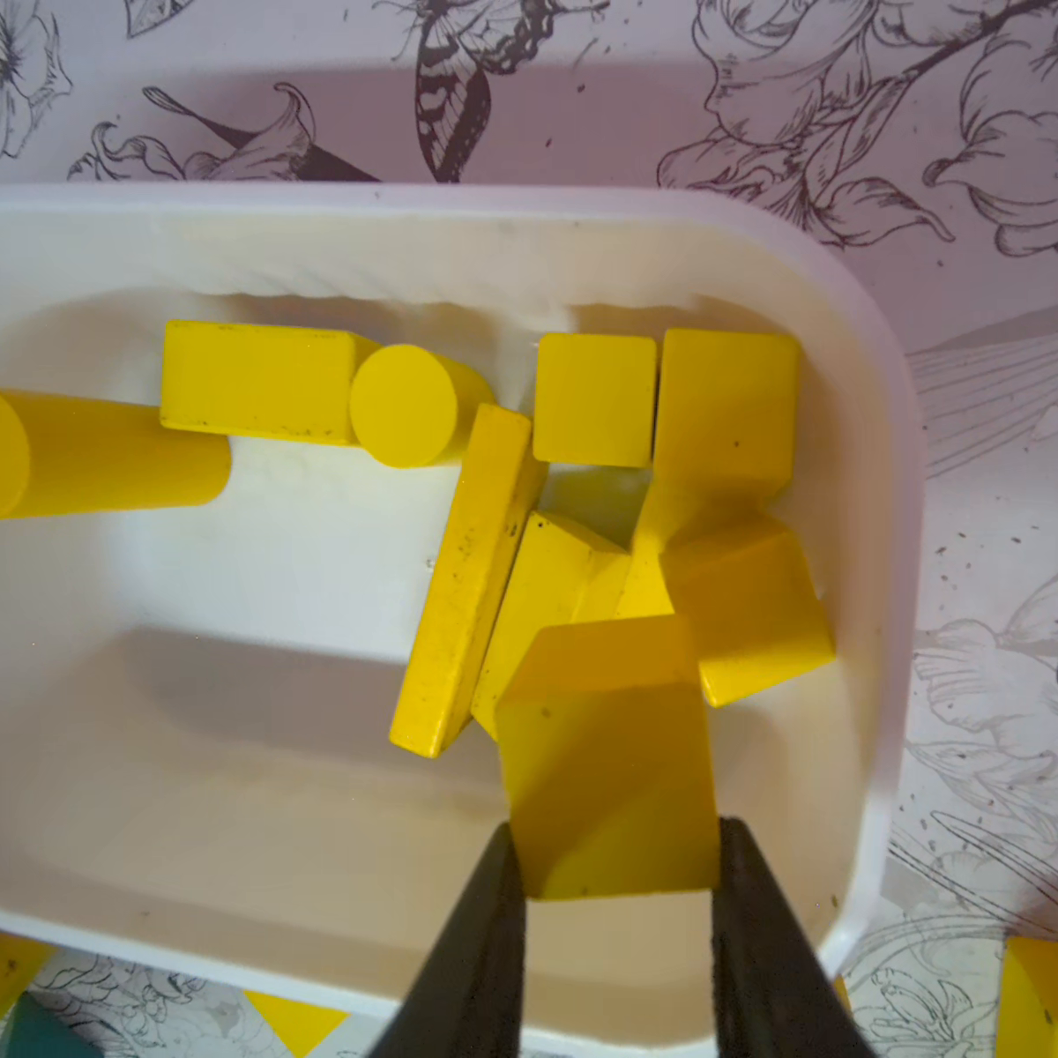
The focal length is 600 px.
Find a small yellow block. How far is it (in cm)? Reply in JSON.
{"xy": [605, 711], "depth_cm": 8.4}
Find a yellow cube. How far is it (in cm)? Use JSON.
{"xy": [592, 416], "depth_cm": 14.7}
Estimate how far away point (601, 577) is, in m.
0.159
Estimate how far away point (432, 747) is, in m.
0.163
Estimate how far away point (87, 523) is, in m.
0.193
